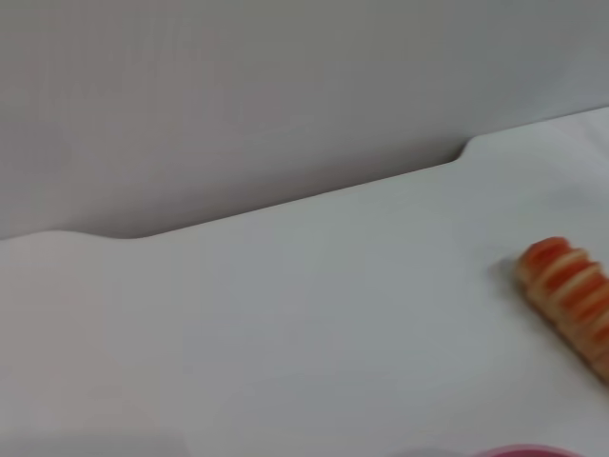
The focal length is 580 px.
[request] Looking at this photo, what's the depth of the grey wall at (239, 95)? Measure in meters.
[reply] Somewhere near 0.380 m.
[request] Can the camera see the white table right now? Write 1 for yes and 0 for no.
[reply] 1
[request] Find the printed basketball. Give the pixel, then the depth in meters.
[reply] No printed basketball in view, so I can't say.
[request] Please tell me the depth of the surface at (488, 199) as seen from the camera. Measure in meters.
[reply] Looks like 0.517 m.
